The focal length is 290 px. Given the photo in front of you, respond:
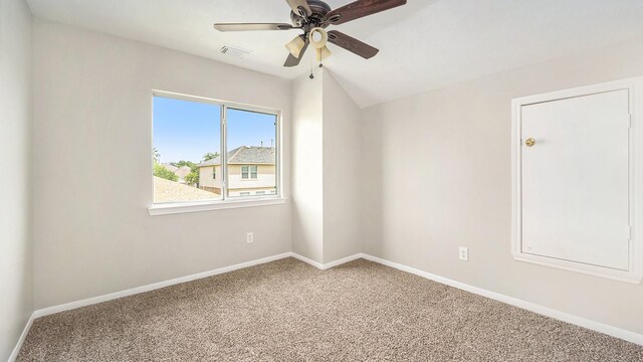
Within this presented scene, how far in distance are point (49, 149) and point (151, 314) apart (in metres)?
1.56

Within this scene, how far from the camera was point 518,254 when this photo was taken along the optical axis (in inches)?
95.7

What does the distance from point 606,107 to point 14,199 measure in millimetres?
3980

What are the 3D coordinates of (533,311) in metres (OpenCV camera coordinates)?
(1.71, 1.05, 2.33)

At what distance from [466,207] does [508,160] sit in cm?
57

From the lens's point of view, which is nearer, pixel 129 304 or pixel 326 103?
pixel 129 304

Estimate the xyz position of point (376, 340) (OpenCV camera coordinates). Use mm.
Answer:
(372, 1081, 1969)

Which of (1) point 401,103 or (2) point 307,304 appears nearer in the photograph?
(2) point 307,304

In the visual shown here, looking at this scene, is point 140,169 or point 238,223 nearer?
point 140,169

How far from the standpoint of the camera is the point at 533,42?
7.09 feet

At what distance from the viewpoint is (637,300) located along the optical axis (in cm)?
192

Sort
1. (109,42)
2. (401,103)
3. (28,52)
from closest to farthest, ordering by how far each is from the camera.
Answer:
(28,52), (109,42), (401,103)

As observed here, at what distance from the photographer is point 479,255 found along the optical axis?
2693 mm

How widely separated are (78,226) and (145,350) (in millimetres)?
1307

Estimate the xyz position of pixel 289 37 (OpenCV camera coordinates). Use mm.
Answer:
(-292, -1319, 2672)

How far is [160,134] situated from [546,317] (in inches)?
149

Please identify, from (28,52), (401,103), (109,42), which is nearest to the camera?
(28,52)

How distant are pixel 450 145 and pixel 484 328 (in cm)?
162

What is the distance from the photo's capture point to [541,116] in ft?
7.50

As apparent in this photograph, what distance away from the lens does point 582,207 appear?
6.96ft

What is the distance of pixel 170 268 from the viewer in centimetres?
294

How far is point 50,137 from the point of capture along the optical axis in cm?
235

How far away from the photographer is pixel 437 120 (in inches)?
118
